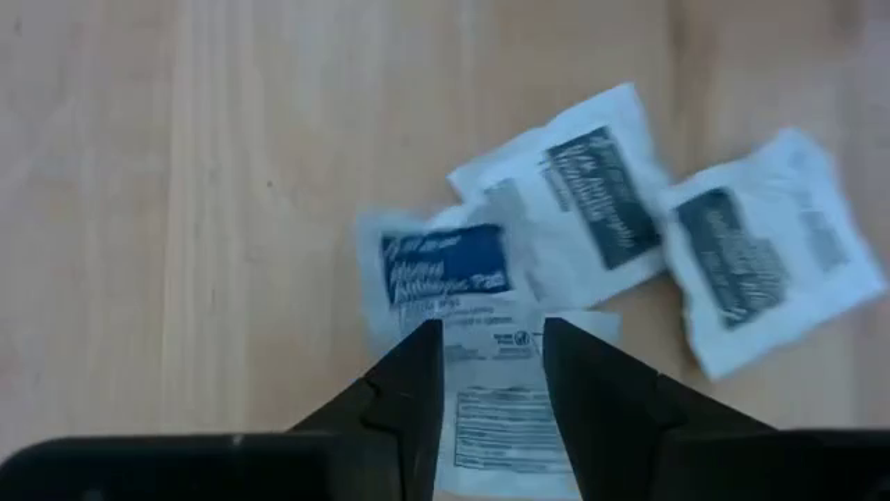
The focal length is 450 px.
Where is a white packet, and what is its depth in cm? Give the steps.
Location: (773, 266)
Endpoints: (718, 165), (802, 337)
Size in pixels = √((802 - 718)² + (337 - 165)²) = 191 px
Physical size ≈ 5.1 cm
Distance = focal length · physical size / size in pixels = 450 · 5.1 / 191 = 12.0 cm
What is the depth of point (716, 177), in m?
0.120
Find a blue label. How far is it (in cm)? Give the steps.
Location: (440, 263)
Endpoints: (385, 270), (503, 257)
Size in pixels = √((503 - 385)² + (270 - 257)²) = 119 px
Physical size ≈ 3.1 cm
Distance = focal length · physical size / size in pixels = 450 · 3.1 / 119 = 11.7 cm
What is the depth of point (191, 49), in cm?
12.3
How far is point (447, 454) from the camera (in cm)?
11.6
